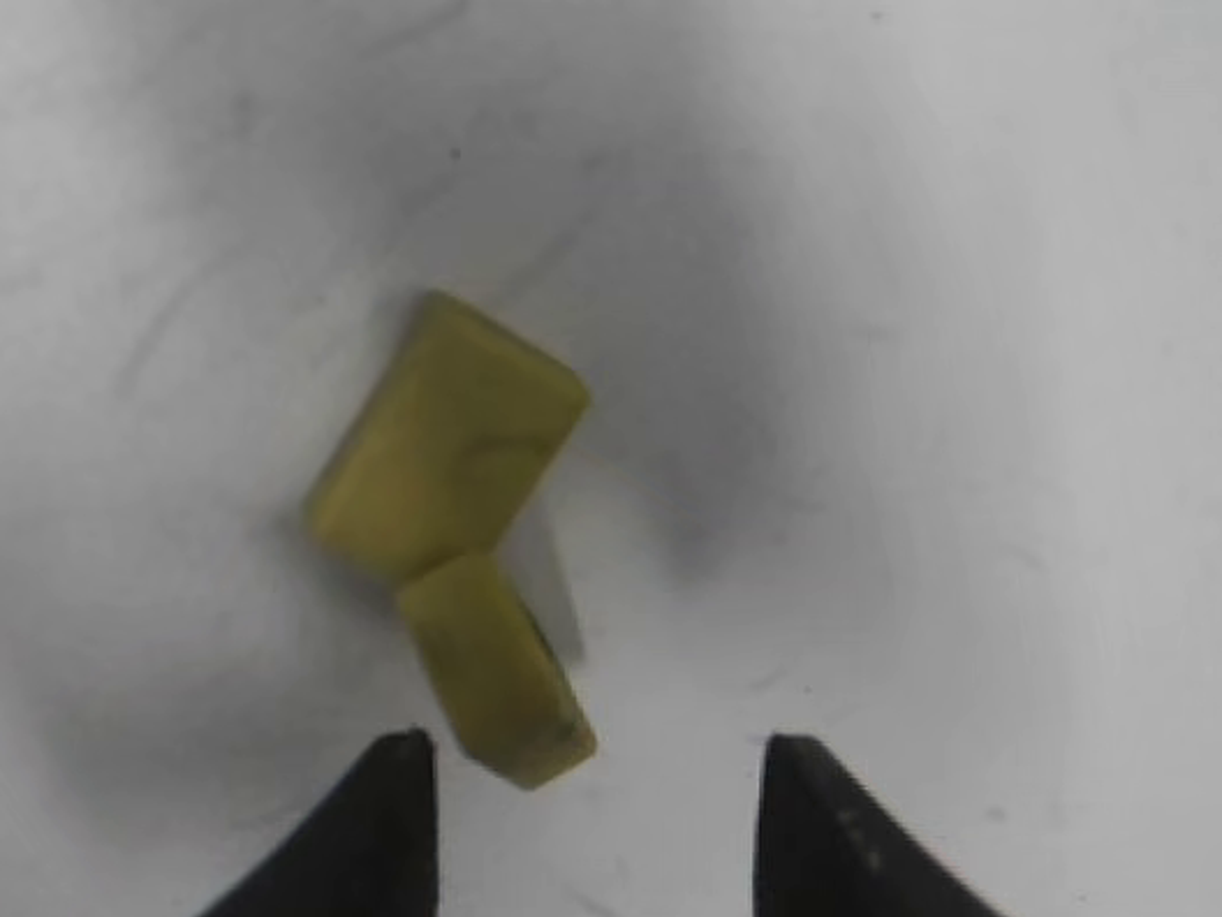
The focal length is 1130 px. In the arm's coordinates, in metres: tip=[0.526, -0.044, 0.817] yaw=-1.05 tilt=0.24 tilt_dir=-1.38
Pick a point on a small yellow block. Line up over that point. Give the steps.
Small yellow block: pixel (496, 677)
Where the gripper would land: (563, 748)
Offset right in the image ≈ -0.008 m
Offset up in the image ≈ 0.013 m
Image right, in the arm's axes = (cos(yaw), sin(yaw)) = (cos(-1.05), sin(-1.05)) = (0.498, -0.867)
Image up, in the arm's axes = (-sin(yaw), cos(yaw)) = (0.867, 0.498)
Move = offset right × image right + offset up × image up = -0.008 × (0.498, -0.867) + 0.013 × (0.867, 0.498) = (0.007, 0.013) m
New position = tip + move = (0.526, -0.044) + (0.007, 0.013) = (0.533, -0.031) m
Length of the move = √(0.007² + 0.013²) = 0.015 m
Lined up to begin with (within 0.02 m)? 0.015 < 0.02, so yes
